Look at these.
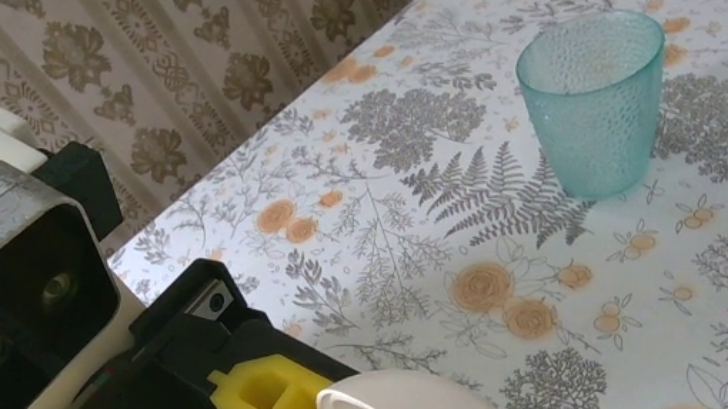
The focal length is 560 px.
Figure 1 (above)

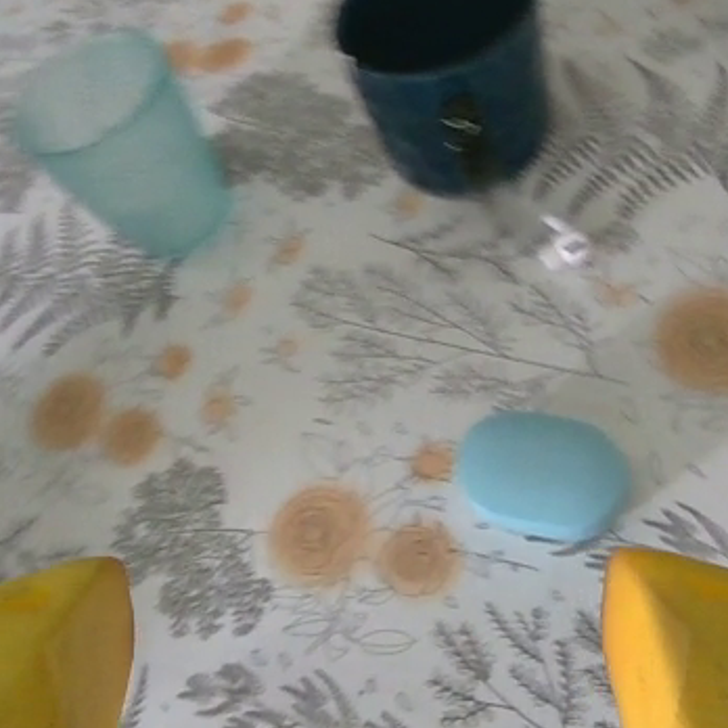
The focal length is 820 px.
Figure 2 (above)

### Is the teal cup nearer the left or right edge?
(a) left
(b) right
(a)

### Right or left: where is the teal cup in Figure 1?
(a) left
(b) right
(b)

